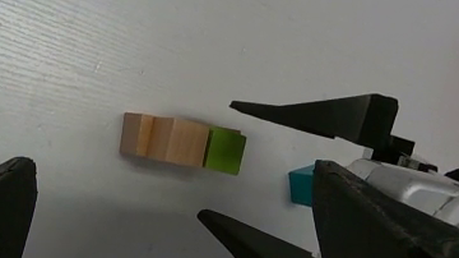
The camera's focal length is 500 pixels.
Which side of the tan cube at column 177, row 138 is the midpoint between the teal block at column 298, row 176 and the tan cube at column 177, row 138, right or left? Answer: right
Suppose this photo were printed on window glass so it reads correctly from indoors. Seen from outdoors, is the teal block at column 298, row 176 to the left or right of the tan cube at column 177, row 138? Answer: left
